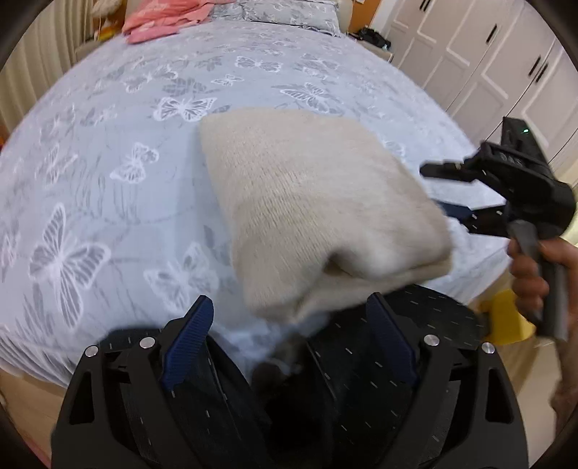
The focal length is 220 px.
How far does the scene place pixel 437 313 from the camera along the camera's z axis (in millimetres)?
162

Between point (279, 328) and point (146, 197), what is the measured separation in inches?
8.21

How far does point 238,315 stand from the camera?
0.629 ft

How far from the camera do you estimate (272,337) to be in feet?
0.627

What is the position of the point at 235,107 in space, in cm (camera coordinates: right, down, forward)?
(-9.2, -22.3, 33.6)

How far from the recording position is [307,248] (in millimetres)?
140

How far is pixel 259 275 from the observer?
0.151 m

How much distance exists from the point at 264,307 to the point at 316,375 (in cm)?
7.6

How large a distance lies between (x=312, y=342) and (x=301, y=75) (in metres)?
0.585

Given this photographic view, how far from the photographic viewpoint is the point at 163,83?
34.7 centimetres

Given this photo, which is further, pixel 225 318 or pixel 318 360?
pixel 225 318

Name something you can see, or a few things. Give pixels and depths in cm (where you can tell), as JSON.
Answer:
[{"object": "beige knit sweater", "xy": [310, 201]}, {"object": "pink garment", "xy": [162, 21]}, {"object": "bed", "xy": [108, 162], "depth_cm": 23.0}]

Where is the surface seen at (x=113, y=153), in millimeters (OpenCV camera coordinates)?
(-261, -122, 239)

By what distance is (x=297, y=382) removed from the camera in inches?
6.58

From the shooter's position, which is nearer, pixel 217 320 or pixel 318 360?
pixel 318 360

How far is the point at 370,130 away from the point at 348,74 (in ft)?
1.185

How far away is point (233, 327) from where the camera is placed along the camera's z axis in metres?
0.186

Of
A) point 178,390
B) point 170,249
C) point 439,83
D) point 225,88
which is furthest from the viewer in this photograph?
point 439,83
